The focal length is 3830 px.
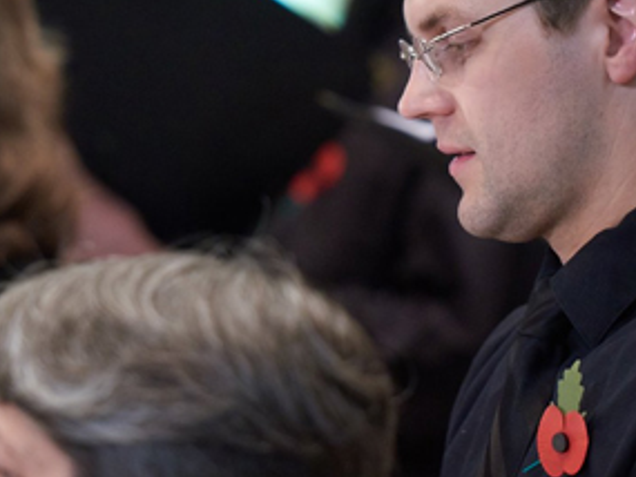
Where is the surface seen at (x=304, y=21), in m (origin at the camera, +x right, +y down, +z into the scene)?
(-0.02, -0.35, 6.21)

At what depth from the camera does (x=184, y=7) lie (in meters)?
6.34

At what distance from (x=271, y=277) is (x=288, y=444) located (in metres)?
0.22

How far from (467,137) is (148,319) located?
0.66m

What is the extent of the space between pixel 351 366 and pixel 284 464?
0.45ft

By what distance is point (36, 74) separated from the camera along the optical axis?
242 inches

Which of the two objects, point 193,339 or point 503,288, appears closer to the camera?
point 193,339

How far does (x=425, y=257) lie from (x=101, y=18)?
857 millimetres

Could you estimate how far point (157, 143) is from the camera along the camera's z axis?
21.8ft

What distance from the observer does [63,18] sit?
22.3 feet

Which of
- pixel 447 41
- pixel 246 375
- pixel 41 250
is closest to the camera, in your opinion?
pixel 246 375

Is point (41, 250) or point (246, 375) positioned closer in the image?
point (246, 375)

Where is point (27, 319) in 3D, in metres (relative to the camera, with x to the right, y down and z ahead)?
(-0.23, 0.06, 3.00)

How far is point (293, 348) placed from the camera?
297 centimetres

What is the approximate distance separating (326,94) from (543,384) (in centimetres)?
268

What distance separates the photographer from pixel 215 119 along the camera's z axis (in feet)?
21.2

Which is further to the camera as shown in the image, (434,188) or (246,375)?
(434,188)

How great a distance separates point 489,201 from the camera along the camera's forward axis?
3488 mm

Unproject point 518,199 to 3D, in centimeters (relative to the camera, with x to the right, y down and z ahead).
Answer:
(18, -4, 348)

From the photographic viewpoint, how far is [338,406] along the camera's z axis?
9.77ft

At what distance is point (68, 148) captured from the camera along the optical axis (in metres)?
6.98

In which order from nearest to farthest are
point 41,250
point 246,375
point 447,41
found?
point 246,375 < point 447,41 < point 41,250

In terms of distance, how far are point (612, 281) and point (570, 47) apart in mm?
213
